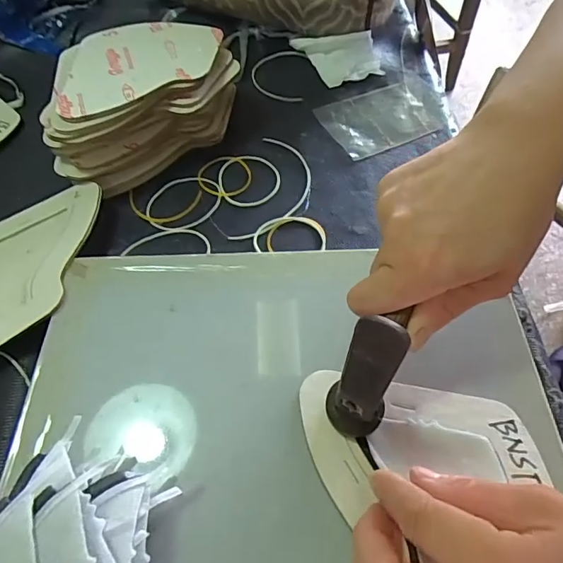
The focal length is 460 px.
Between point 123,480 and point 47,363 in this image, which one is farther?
point 47,363

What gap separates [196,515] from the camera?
222 millimetres

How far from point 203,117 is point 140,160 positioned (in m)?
0.063

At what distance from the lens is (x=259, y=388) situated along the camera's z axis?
0.260 metres

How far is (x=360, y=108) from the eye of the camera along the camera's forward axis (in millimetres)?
424

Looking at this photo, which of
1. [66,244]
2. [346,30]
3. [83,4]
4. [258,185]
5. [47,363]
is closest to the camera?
[47,363]

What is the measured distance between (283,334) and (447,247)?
4.55 inches

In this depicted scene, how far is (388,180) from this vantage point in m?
0.241

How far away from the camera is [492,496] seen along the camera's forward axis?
19.3 centimetres

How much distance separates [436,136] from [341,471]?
29.8 centimetres

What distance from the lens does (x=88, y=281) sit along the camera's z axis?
0.302 meters

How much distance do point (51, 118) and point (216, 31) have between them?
0.151m

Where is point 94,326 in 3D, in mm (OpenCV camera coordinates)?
(-115, 28, 283)

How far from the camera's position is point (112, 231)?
0.352 m

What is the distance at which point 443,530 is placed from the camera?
170mm

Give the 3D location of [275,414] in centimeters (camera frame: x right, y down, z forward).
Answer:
(-0.3, 7.3, 25.1)

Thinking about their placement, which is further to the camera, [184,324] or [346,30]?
[346,30]

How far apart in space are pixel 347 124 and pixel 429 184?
216mm

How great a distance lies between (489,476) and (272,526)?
0.108 m

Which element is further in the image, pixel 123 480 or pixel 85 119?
pixel 85 119

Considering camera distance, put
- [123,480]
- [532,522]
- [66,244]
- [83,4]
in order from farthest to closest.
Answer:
1. [83,4]
2. [66,244]
3. [123,480]
4. [532,522]

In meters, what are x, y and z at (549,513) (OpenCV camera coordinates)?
(0.105, 0.091, 0.179)

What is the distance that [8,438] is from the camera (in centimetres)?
26.7
